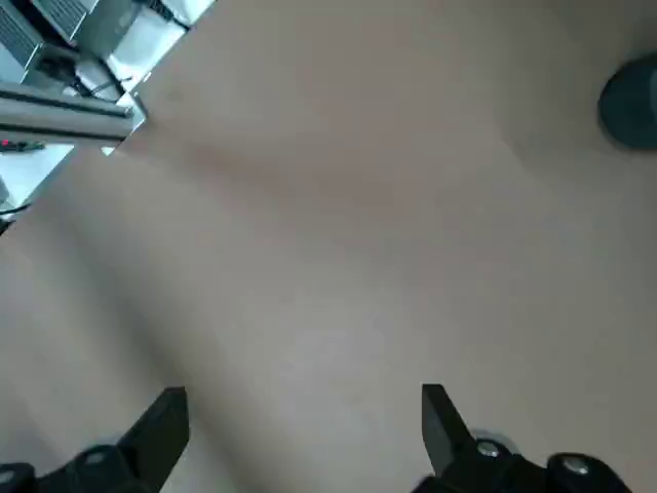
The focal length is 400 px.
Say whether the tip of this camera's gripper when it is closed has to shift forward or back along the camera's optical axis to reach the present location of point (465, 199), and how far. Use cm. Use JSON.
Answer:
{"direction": "forward", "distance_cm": 23.9}

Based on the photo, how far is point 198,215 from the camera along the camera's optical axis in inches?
18.96

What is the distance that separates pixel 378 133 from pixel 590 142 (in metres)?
0.194

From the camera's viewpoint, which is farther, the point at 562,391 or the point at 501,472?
the point at 562,391

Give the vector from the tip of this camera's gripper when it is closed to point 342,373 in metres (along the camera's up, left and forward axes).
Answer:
(-0.093, -0.023, 0.312)

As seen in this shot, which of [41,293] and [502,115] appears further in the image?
[41,293]

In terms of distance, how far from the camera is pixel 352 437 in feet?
1.571

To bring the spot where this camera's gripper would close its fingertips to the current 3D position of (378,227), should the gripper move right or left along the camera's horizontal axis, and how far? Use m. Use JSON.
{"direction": "right", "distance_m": 0.060}

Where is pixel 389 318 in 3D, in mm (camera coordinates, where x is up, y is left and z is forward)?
(-78, -66, 439)

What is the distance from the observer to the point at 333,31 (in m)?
0.400

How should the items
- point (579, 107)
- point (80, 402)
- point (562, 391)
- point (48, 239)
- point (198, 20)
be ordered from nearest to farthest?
1. point (579, 107)
2. point (562, 391)
3. point (198, 20)
4. point (48, 239)
5. point (80, 402)

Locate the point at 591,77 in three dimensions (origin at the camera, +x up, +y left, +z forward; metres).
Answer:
(0.150, -0.230, 0.346)

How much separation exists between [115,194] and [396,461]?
482 mm

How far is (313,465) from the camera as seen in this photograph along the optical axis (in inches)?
19.76

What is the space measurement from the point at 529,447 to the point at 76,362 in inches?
24.10

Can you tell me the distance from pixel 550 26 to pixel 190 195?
409 millimetres

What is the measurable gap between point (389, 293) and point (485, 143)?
0.180m

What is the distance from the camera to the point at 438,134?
1.279 ft

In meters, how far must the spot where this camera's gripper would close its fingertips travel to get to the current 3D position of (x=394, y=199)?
0.289

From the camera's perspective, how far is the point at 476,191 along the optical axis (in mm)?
390

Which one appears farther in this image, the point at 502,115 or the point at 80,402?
the point at 80,402

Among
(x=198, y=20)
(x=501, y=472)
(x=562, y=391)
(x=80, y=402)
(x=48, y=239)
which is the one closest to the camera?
(x=501, y=472)

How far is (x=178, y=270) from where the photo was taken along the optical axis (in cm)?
50.5

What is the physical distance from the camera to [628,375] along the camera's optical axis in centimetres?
38.1

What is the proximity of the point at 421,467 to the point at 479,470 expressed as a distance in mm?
433

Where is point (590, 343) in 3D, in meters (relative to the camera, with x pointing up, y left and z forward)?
(-0.093, -0.255, 0.385)

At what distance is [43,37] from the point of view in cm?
44.2
